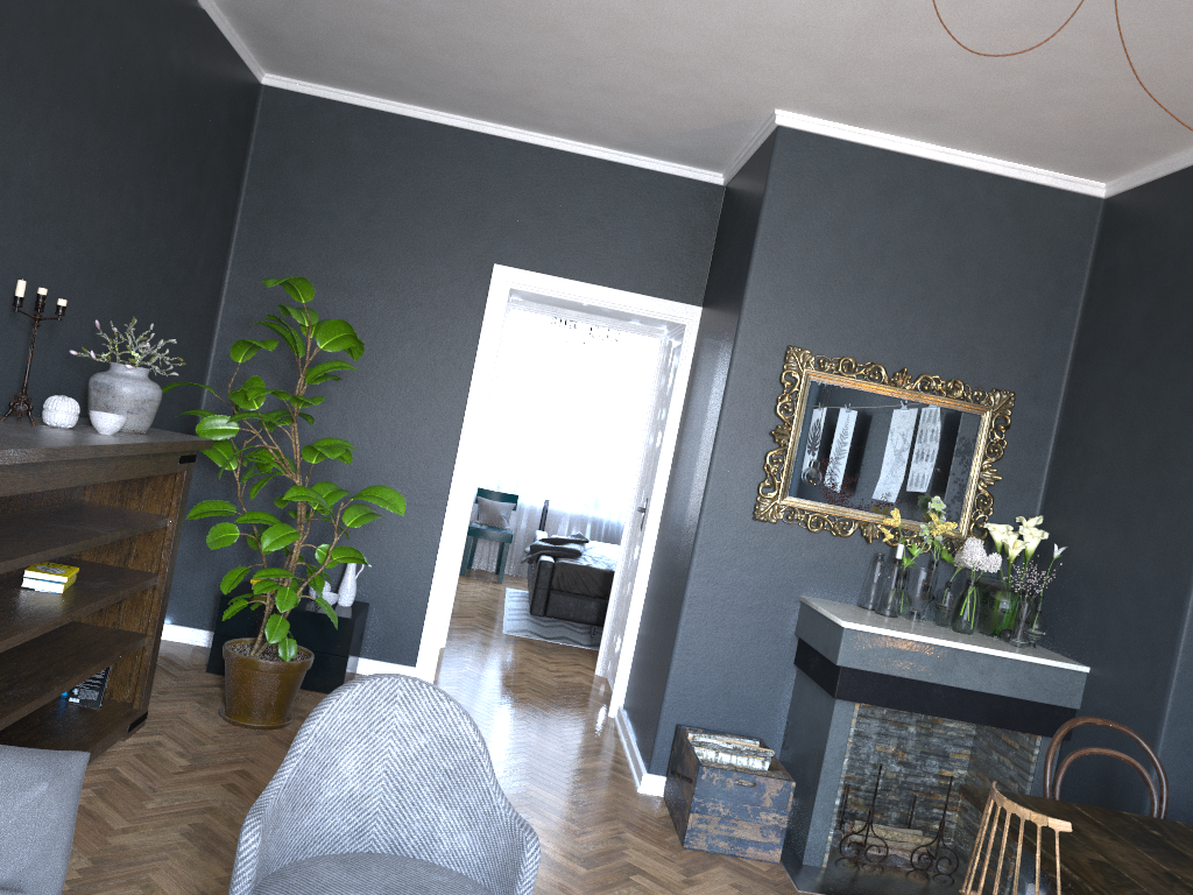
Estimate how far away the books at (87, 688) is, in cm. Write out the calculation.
Endpoints: (62, 697), (111, 668)
True size ≈ 21.9 cm
Size in the image = sqrt((111 - 62)^2 + (697 - 668)^2) = 57 px
Focal length ≈ 1030 px
Depth = focal length * true size / size in the image = 1030 * 21.9 / 57 = 395.7 cm
